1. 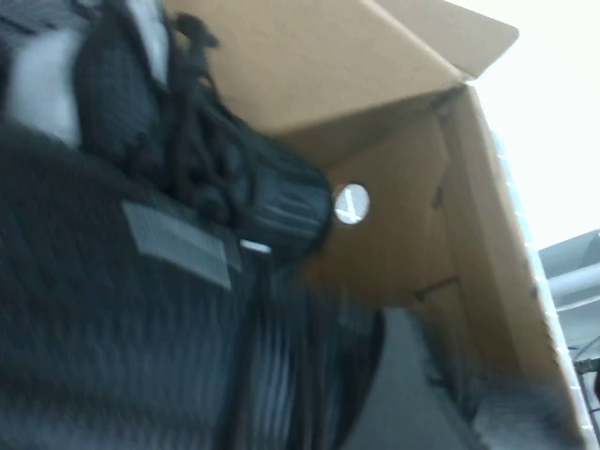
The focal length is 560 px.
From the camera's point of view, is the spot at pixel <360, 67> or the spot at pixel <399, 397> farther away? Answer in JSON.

{"answer": "spot at pixel <360, 67>"}

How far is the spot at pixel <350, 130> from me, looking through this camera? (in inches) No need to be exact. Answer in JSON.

{"answer_in": 12}

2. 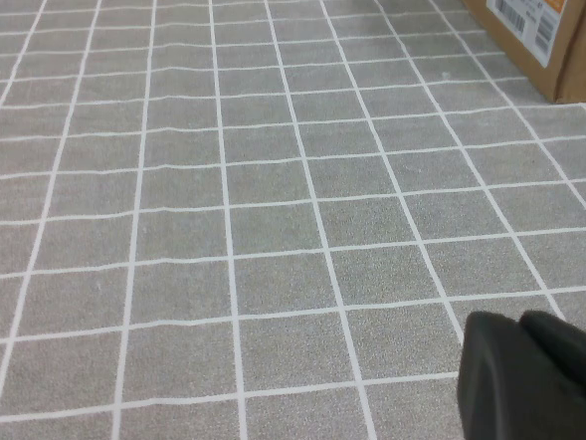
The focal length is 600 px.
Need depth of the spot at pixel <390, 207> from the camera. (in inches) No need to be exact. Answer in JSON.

{"answer_in": 13}

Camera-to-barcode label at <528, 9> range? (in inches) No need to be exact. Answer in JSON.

{"answer_in": 16}

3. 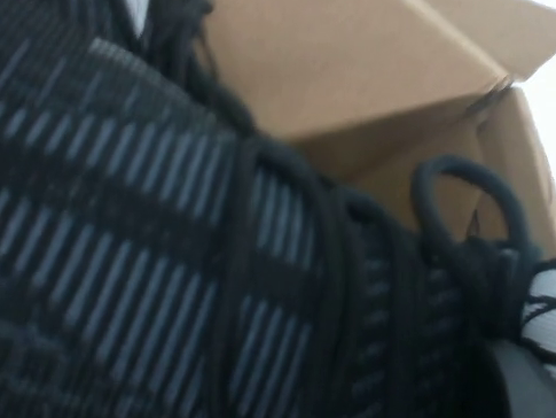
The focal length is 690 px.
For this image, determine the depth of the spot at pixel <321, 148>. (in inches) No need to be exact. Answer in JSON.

{"answer_in": 11}

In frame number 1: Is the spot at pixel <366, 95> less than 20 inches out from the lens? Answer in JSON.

{"answer": true}

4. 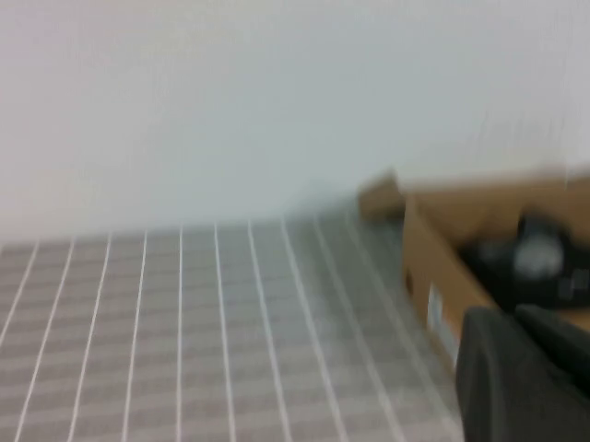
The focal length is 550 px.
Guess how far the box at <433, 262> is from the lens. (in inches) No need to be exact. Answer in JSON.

{"answer_in": 22}

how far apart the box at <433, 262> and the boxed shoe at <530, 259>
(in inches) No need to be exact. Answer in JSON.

{"answer_in": 4}

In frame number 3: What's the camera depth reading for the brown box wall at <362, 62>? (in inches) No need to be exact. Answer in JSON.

{"answer_in": 10}

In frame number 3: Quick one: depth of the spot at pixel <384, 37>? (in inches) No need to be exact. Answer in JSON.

{"answer_in": 10}

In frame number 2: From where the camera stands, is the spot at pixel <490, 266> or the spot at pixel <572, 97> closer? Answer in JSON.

{"answer": "spot at pixel <490, 266>"}

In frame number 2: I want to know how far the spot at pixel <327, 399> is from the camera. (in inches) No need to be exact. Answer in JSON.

{"answer_in": 9}

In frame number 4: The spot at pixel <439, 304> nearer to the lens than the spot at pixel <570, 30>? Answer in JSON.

{"answer": true}

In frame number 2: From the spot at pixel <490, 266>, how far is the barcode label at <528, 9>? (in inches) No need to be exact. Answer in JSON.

{"answer_in": 8}

